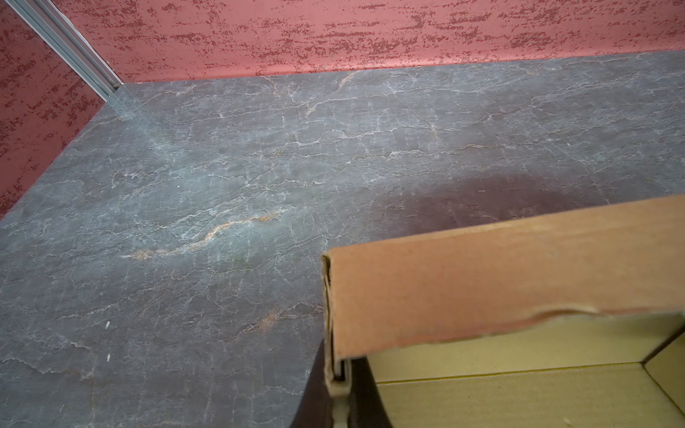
Which is farther from the spot the photo was taken from, the surface at (142, 234) or the surface at (214, 388)? -> surface at (142, 234)
What distance separates the surface at (251, 158) from the surface at (166, 29), in centimetres? Leave out the unit. -> 28.4
distance from camera to the surface at (190, 402), in centimetres? Leave out the unit. -> 18.7
